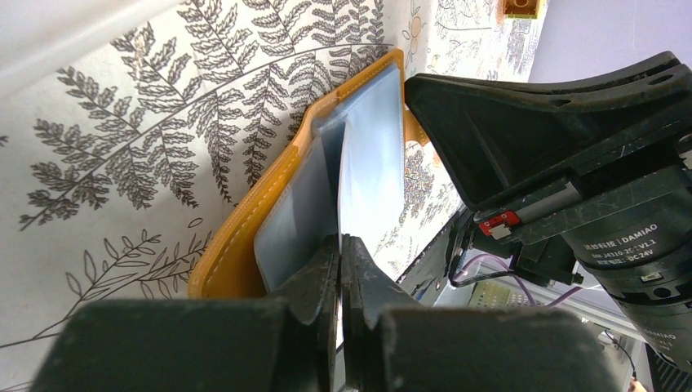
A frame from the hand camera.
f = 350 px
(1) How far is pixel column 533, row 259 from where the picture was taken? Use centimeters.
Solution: 43.9
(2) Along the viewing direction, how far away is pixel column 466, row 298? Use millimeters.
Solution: 824
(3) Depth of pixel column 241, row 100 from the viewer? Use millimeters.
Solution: 109
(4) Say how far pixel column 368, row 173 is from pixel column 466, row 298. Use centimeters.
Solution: 74.2
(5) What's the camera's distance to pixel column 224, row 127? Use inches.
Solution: 4.2
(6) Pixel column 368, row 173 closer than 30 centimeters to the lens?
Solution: Yes.
